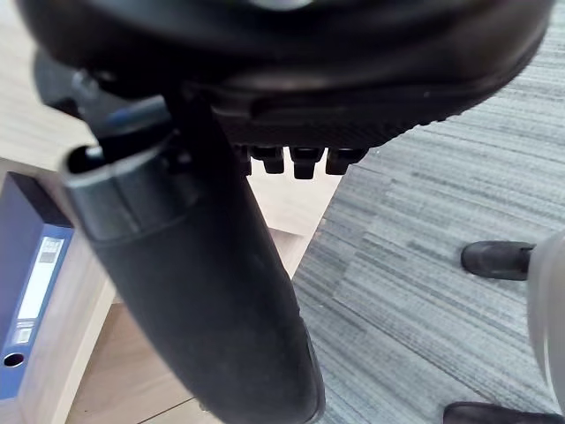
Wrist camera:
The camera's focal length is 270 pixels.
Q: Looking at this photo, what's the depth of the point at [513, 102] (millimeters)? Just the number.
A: 528
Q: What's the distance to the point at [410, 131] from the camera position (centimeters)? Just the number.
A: 61.9
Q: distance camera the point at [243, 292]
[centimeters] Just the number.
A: 5.4
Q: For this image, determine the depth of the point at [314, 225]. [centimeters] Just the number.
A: 67.4
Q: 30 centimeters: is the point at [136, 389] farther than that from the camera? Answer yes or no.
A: Yes
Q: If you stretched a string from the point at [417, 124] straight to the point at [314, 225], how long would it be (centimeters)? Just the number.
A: 61.3
